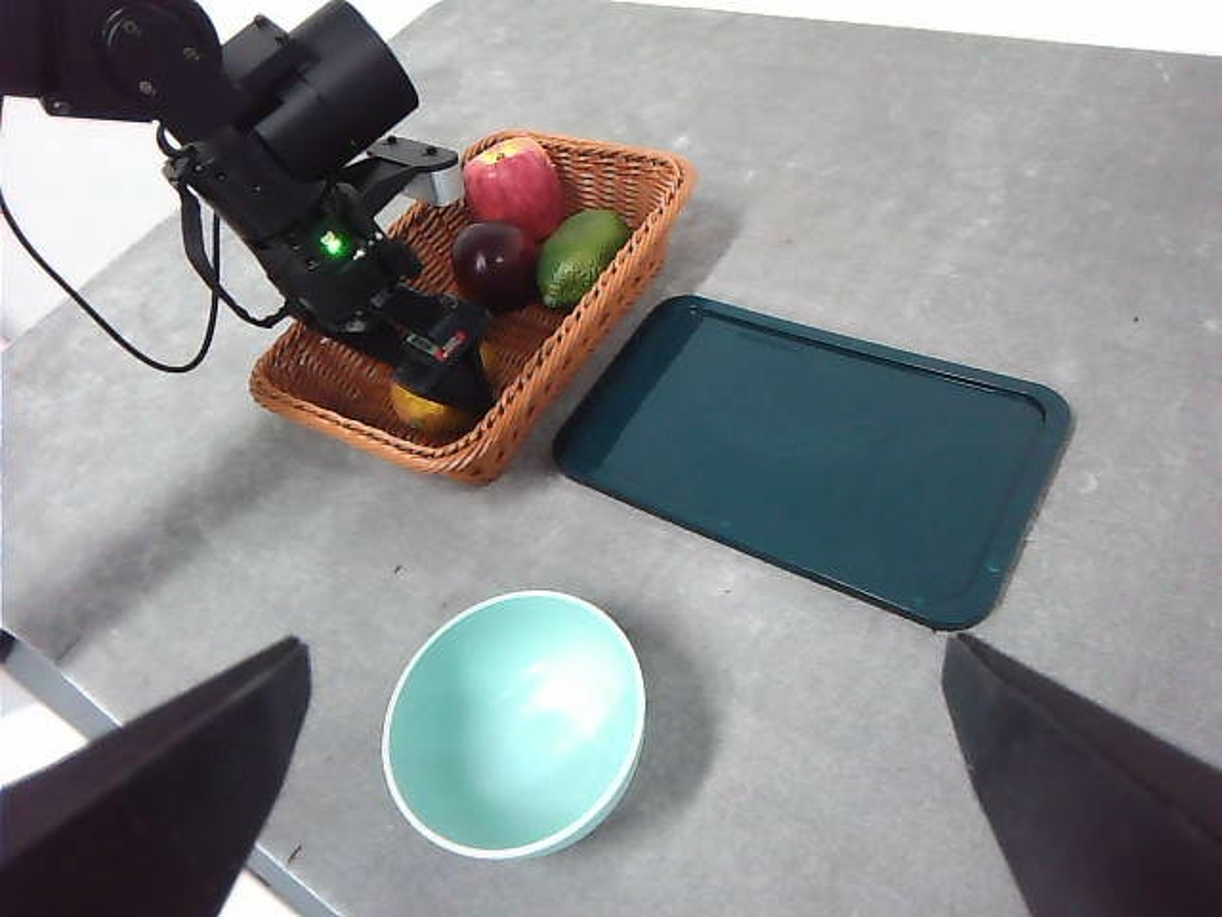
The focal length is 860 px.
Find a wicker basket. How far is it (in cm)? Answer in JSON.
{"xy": [312, 381], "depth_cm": 57.4}
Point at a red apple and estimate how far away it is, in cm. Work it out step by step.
Position in the image: (510, 180)
Endpoints: (513, 138), (513, 224)
Size in pixels = 224 − 138 = 86 px
Actual size ≈ 6.2 cm
Depth = focal length × actual size ÷ size in pixels = 860 × 6.2 ÷ 86 = 62.0 cm
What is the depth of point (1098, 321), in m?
0.512
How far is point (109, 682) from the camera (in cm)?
50.2
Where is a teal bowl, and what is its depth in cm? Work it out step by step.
Position in the image: (516, 717)
Endpoints: (384, 725), (642, 725)
Size in pixels = 642 − 384 = 258 px
Actual size ≈ 11.7 cm
Depth = focal length × actual size ÷ size in pixels = 860 × 11.7 ÷ 258 = 39.0 cm
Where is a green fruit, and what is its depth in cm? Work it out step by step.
Position in the image: (587, 239)
Endpoints: (543, 298), (608, 211)
Size in pixels = √((608 − 543)² + (298 − 211)²) = 109 px
Actual size ≈ 7.4 cm
Depth = focal length × actual size ÷ size in pixels = 860 × 7.4 ÷ 109 = 58.4 cm
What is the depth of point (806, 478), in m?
0.483
